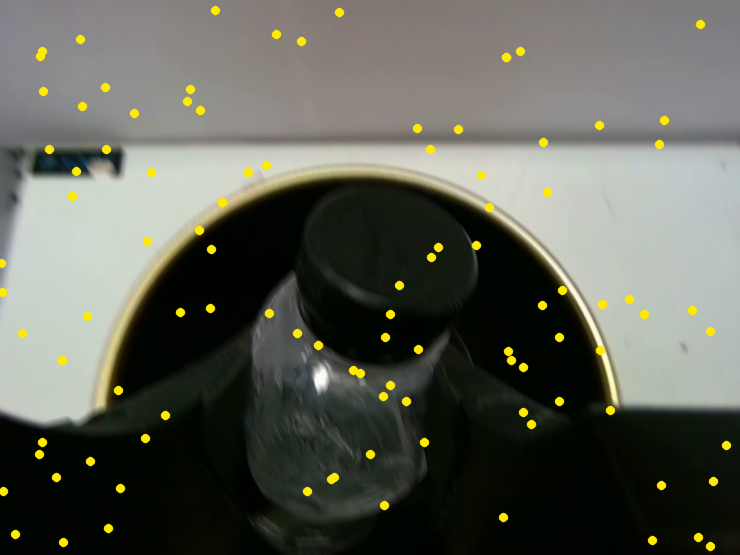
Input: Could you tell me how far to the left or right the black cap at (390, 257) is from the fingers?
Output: 1.1 centimeters right, more or less.
